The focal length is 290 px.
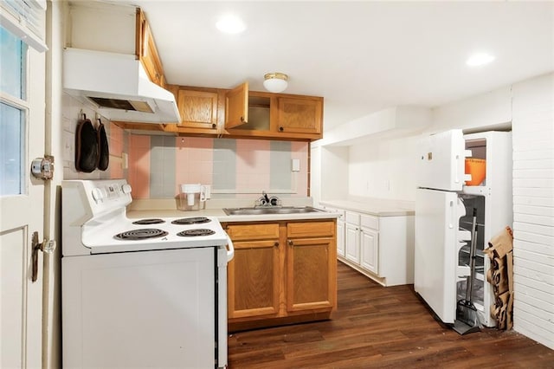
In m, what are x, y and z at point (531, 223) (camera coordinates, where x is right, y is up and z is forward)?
(1.93, -0.29, 2.21)

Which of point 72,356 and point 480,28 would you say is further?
point 480,28

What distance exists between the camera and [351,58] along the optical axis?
1989 mm

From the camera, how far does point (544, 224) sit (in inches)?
83.7

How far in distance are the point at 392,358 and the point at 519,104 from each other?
217cm

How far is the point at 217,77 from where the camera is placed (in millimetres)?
2371

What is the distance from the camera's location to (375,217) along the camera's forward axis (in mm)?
3242

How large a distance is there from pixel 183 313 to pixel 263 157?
1.84 metres

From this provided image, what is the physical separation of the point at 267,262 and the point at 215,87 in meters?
1.60

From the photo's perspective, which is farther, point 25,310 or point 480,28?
point 480,28

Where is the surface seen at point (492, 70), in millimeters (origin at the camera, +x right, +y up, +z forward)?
(1591, 839, 2143)

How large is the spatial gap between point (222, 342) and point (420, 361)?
1.34m

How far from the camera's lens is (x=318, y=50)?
1.88 meters

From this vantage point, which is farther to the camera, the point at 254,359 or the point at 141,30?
the point at 254,359

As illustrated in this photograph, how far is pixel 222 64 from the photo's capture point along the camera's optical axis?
2.11 meters

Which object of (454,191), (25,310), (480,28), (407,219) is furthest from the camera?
(407,219)

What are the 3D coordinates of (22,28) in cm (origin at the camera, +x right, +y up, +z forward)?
(-77, 47, 87)

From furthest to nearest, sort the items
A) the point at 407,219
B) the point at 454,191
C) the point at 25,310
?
the point at 407,219 → the point at 454,191 → the point at 25,310

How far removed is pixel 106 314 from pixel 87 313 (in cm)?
8

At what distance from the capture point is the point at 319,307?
241cm

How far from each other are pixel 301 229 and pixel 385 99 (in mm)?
1610

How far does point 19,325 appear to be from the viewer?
1049 millimetres

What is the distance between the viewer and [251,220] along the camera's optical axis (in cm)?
226
